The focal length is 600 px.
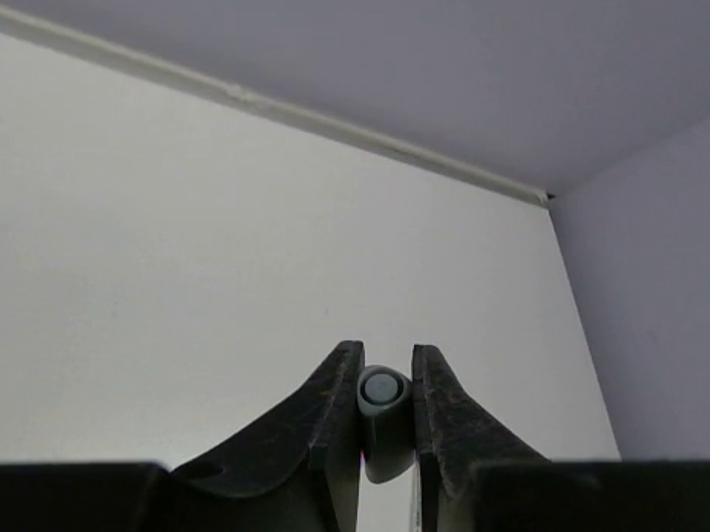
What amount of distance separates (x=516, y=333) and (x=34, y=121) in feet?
1.744

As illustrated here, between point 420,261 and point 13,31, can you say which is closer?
point 13,31

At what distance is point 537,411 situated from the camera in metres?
0.682

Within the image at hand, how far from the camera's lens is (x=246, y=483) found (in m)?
0.067

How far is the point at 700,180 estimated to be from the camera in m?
0.766

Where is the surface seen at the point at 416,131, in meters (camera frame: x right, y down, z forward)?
(0.073, -0.157, 0.703)

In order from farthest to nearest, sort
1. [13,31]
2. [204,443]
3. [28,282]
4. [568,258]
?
[568,258]
[13,31]
[204,443]
[28,282]

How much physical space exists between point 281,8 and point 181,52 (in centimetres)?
9.8

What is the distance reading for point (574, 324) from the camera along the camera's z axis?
814 millimetres

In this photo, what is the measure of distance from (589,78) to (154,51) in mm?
445

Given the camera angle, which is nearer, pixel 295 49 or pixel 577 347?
pixel 295 49

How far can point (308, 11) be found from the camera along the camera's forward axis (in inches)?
20.05

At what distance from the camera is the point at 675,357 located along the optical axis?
762 millimetres

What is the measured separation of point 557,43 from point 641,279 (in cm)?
38.9

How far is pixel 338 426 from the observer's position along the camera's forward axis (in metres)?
0.094

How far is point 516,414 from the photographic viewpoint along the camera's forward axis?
639 millimetres

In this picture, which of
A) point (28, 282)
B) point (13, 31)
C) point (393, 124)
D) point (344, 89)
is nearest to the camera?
point (28, 282)

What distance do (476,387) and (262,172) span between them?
309mm

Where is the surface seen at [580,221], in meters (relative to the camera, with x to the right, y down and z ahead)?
(0.347, -0.069, 0.898)

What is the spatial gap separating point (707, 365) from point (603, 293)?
0.177 metres

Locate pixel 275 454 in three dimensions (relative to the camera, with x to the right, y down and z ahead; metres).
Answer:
(-0.011, 0.025, 0.081)

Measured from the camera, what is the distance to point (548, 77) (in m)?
0.639

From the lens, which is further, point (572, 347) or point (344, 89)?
point (572, 347)
